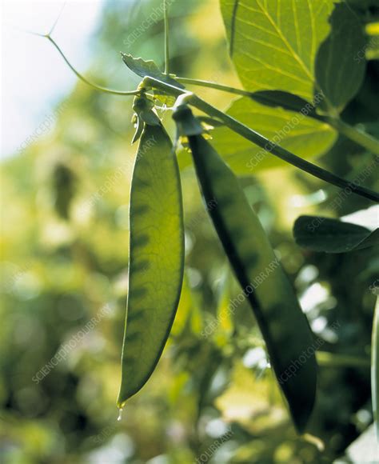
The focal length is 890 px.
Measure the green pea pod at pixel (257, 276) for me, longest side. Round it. Approx. 3 in.
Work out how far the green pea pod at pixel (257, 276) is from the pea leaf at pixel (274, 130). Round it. Approx. 3 in.
